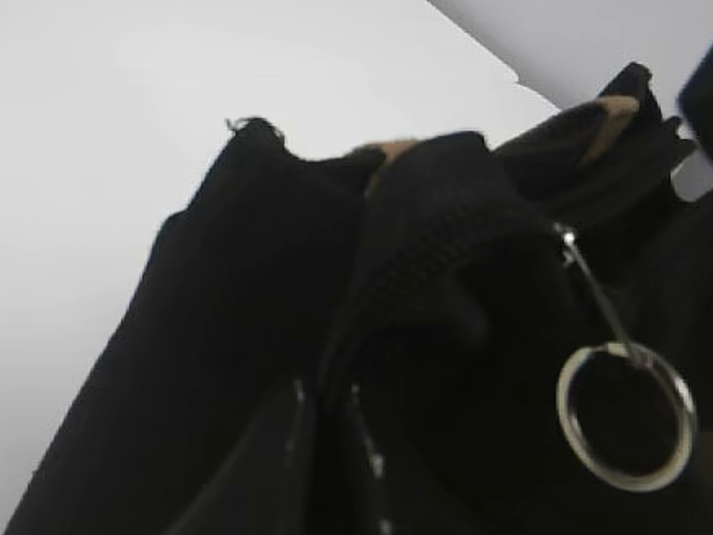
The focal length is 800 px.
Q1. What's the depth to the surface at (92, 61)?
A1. 0.459 m.

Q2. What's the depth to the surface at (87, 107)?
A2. 0.421 m.

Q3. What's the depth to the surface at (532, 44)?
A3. 0.766 m.

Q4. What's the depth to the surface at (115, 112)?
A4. 0.429 m.

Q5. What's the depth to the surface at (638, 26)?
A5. 0.699 m.

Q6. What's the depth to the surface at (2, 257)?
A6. 0.319 m.

